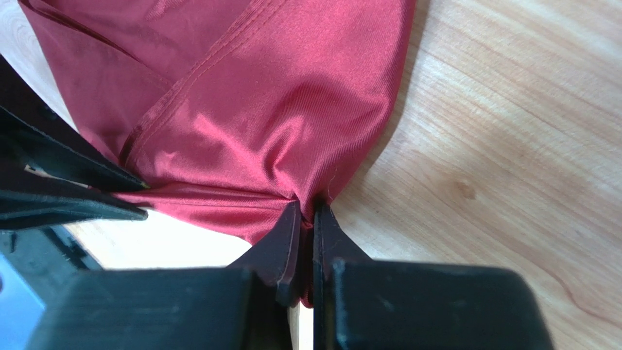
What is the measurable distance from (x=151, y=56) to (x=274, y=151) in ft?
0.340

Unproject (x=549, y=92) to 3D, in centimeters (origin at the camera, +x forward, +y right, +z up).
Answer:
(10.6, 8.3, 2.8)

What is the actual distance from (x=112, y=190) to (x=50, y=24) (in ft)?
0.414

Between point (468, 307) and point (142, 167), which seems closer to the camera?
point (468, 307)

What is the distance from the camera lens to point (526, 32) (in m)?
0.105

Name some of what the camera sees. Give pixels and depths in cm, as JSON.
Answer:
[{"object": "napkin", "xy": [278, 124], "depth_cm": 15.5}]

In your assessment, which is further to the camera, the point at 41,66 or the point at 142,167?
the point at 41,66

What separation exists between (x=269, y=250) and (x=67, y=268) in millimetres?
366

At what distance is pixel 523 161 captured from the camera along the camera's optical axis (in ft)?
0.378

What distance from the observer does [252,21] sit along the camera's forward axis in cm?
15.1

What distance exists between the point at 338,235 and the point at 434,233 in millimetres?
60

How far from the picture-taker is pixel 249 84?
0.160m

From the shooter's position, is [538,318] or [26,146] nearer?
[538,318]

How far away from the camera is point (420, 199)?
13.8 cm

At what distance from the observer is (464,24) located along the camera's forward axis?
112 millimetres

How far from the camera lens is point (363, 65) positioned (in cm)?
13.0

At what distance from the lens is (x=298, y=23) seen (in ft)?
0.463

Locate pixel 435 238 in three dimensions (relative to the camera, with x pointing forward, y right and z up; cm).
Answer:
(13.9, 5.7, -2.9)
